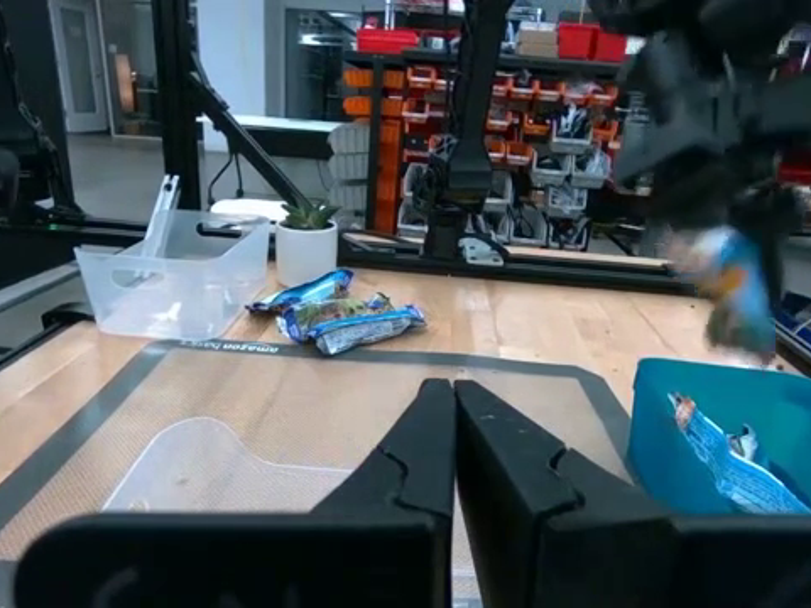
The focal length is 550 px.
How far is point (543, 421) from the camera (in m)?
0.448
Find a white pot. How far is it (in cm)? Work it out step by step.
Position in the image: (304, 245)
Edges: (276, 255), (336, 253)
Size in the image = sqrt((336 - 276)**2 + (255 - 253)**2) = 60 px
True size ~ 7.4 cm
Depth = focal length * true size / size in the image = 550 * 7.4 / 60 = 67.8 cm
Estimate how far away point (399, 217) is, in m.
2.795
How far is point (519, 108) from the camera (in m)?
2.214
